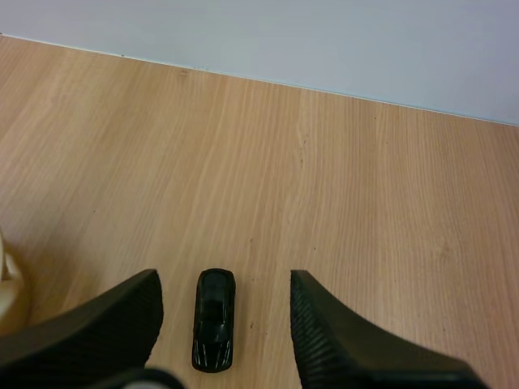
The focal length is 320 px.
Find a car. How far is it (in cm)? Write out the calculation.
Location: (213, 318)
Opposite edges: (211, 372), (217, 268)
Apparent size = √((217 − 211)² + (372 − 268)²) = 104 px
True size ≈ 6.8 cm
Depth = focal length × true size ÷ apparent size = 320 × 6.8 ÷ 104 = 20.9 cm
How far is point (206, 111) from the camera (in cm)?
32.1
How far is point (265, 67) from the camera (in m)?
0.33
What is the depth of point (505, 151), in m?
0.33
